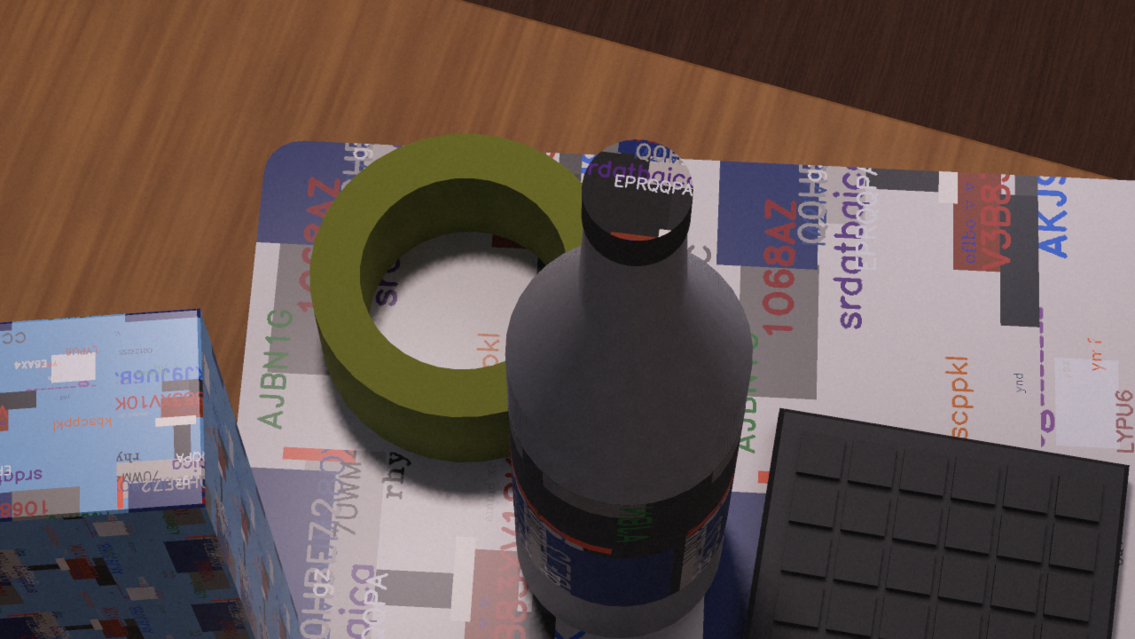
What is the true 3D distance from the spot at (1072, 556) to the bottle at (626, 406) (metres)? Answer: My estimate is 0.254 m.
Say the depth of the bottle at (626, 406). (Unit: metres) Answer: 0.817 m.
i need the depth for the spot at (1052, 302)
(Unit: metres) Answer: 1.058 m from the camera.
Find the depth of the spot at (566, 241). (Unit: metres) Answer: About 1.015 m from the camera.
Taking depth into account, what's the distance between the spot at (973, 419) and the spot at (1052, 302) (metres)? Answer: Close to 0.058 m.
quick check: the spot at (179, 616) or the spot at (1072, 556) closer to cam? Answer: The spot at (179, 616) sits closer.
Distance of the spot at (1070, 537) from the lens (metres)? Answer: Somewhere near 1.004 m.
